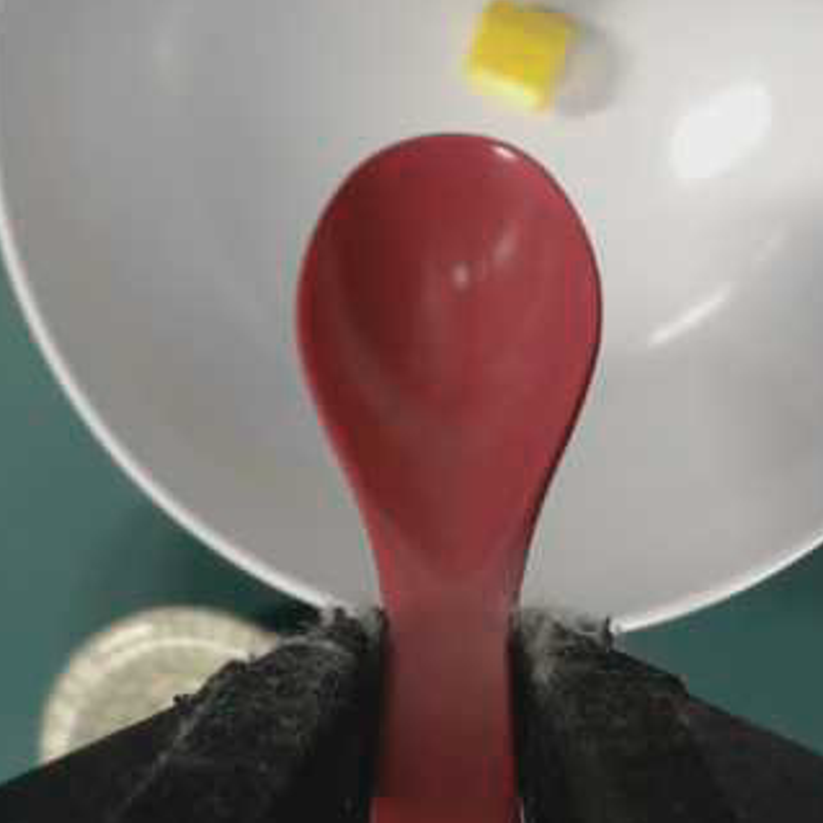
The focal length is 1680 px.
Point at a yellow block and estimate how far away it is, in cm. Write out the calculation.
Pixel: (522, 52)
Edges: (503, 98), (538, 3)
Size in pixels = sqrt((538 - 503)^2 + (98 - 3)^2) = 101 px
Real size ≈ 1.5 cm
Distance from the camera = focal length * real size / size in pixels = 1680 * 1.5 / 101 = 25.0 cm
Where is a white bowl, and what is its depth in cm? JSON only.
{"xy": [150, 396], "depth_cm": 24.6}
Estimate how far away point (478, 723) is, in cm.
15.8
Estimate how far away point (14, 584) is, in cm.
32.4
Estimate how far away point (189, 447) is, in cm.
24.6
